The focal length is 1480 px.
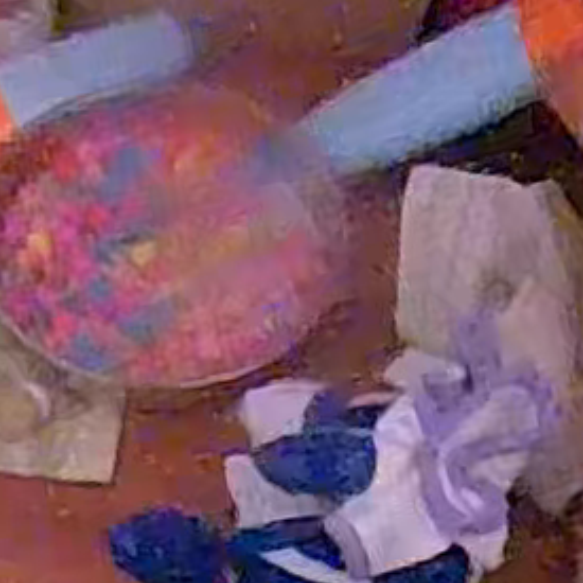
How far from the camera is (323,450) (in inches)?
17.81

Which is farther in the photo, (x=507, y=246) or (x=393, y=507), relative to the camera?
(x=507, y=246)

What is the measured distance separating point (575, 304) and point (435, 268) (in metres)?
0.05

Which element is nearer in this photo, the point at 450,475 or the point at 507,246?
the point at 450,475

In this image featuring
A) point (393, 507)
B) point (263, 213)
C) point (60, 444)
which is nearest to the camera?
point (393, 507)

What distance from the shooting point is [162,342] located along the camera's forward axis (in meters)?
0.54

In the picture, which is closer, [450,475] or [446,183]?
[450,475]

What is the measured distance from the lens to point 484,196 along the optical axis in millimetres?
529

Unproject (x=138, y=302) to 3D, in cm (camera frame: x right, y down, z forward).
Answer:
(-5.7, 0.4, 55.1)

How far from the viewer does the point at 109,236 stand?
56.7 cm

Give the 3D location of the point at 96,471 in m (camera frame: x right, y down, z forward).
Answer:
(-0.068, 0.063, 0.513)

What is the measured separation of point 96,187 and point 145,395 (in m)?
0.10

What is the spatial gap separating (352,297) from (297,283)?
22mm

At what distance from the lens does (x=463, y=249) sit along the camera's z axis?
52.8 cm

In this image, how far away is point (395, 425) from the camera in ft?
1.46

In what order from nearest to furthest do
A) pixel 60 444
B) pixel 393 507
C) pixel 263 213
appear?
pixel 393 507 < pixel 60 444 < pixel 263 213

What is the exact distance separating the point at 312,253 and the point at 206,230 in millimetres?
42

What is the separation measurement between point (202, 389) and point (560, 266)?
0.431 feet

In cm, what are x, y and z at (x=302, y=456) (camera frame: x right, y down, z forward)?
(0.3, 5.1, 45.2)

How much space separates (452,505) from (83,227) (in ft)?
0.67

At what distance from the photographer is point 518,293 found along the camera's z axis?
0.51 metres

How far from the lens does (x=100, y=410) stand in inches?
20.94

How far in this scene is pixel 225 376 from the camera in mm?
534
